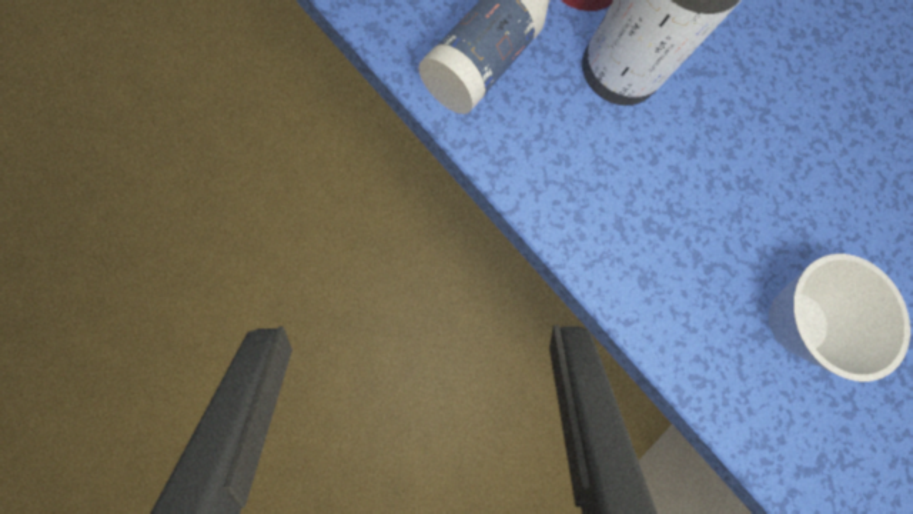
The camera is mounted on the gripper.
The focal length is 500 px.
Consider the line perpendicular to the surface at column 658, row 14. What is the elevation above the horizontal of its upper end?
0°
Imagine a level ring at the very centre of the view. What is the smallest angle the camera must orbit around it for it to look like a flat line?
75°
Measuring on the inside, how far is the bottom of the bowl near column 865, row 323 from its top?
4.6 cm
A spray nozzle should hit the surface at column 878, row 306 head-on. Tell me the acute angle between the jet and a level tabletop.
20°
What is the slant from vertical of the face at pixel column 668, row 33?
0°
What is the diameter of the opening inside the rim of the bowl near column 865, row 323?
8.0 cm
